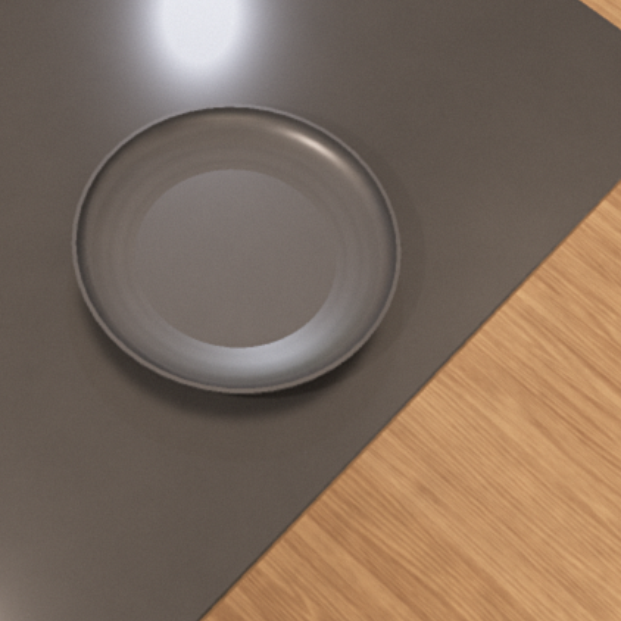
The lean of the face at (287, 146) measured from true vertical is 66 deg.
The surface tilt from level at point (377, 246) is 29 deg.
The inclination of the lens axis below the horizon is 64 deg.
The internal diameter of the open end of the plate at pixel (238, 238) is 26.3 cm.
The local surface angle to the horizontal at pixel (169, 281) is 0 deg.
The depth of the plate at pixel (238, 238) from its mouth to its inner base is 2.9 cm.
